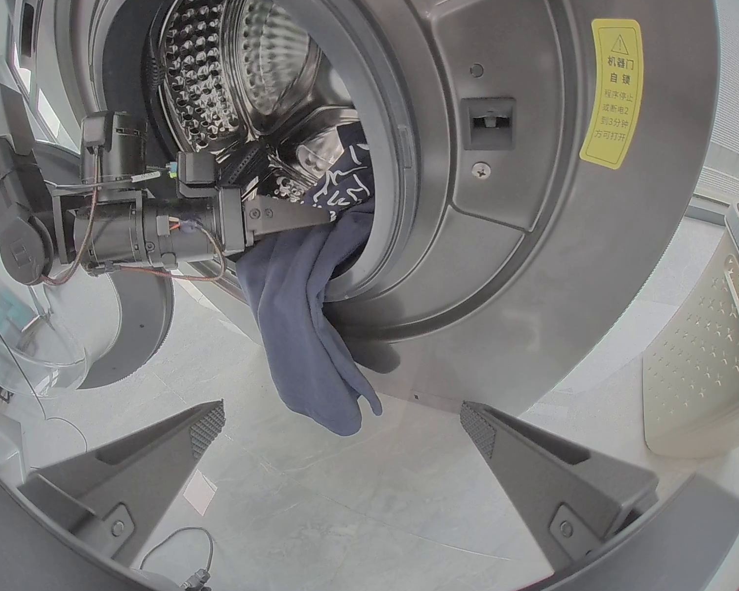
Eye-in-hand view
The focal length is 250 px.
**Question:** Please report how much more distance separates the camera from the point at (513, 352) than from the point at (477, 219). In millimeters, please.
**Answer:** Roughly 76mm.

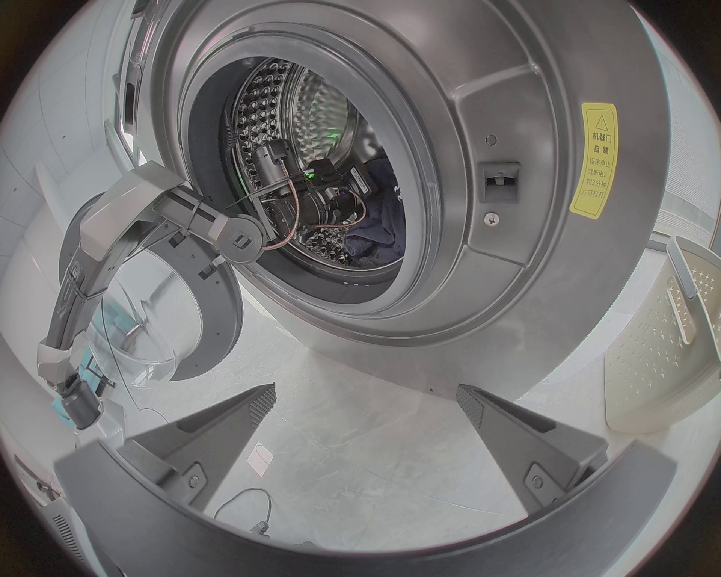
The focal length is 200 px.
**Question:** Please report how much more distance separates the camera from the point at (360, 357) than from the point at (266, 256). In millimeters, please.
**Answer:** Roughly 97mm.

